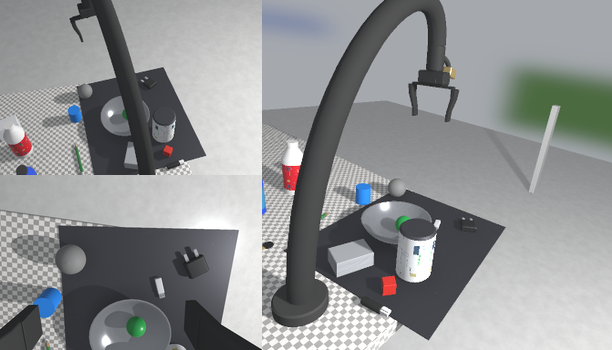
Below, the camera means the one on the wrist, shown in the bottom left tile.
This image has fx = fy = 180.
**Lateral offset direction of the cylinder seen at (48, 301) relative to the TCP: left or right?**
In this image, the cylinder seen at (48, 301) sits on the gripper's left.

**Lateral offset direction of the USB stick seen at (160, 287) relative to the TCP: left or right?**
In this image, the USB stick seen at (160, 287) sits on the gripper's right.

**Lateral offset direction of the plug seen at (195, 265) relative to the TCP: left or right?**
In this image, the plug seen at (195, 265) sits on the gripper's right.

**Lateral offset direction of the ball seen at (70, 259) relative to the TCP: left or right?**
In this image, the ball seen at (70, 259) sits on the gripper's left.

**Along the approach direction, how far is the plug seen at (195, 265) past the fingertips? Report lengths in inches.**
The fingertips would come level with the plug seen at (195, 265) after a forward move of 9.9 in.

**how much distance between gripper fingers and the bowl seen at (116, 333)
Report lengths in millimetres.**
From the fingertips, the distance to the bowl seen at (116, 333) comes to 325 mm.

